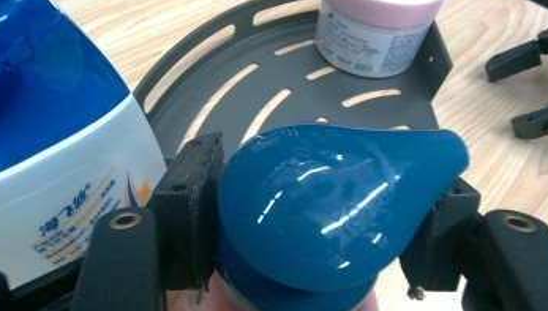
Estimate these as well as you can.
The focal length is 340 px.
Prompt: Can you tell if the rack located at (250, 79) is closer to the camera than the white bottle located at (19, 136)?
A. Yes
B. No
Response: B. No

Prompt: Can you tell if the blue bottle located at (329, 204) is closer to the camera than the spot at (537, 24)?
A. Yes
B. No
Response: A. Yes

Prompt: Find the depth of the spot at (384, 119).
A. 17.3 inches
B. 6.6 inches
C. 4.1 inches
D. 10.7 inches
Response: D. 10.7 inches

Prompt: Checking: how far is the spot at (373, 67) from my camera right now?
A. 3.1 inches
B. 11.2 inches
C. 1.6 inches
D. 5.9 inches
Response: B. 11.2 inches

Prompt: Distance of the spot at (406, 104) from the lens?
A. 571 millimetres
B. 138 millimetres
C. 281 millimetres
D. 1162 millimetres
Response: C. 281 millimetres

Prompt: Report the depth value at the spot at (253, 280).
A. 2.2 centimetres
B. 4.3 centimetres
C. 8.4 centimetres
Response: C. 8.4 centimetres

